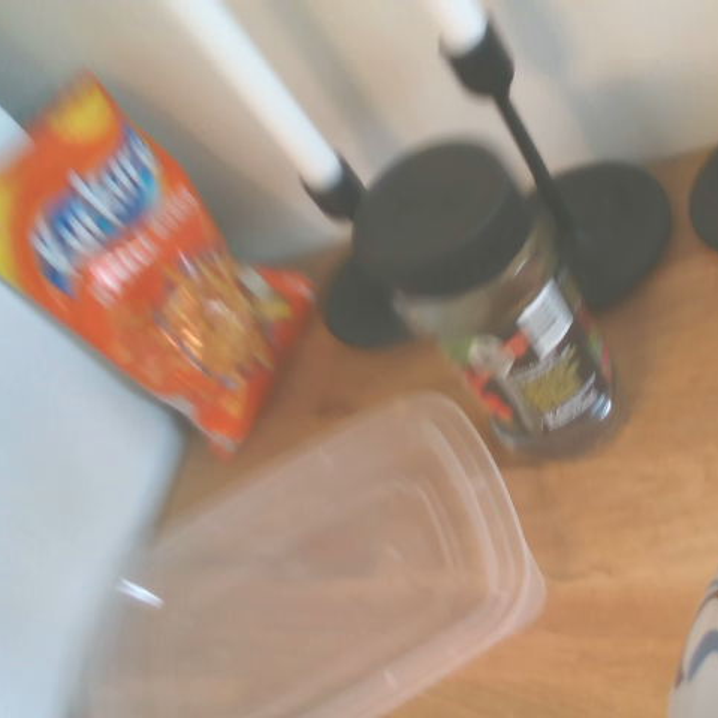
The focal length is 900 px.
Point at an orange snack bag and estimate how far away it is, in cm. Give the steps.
Location: (90, 223)
Edges: (20, 155), (267, 390)
Size in pixels = sqrt((267 - 20)^2 + (390 - 155)^2) = 341 px
Actual size: about 17.4 cm
Distance = focal length * actual size / size in pixels = 900 * 17.4 / 341 = 45.9 cm
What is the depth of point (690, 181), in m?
0.488
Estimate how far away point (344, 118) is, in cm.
53.6
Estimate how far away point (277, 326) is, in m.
0.538
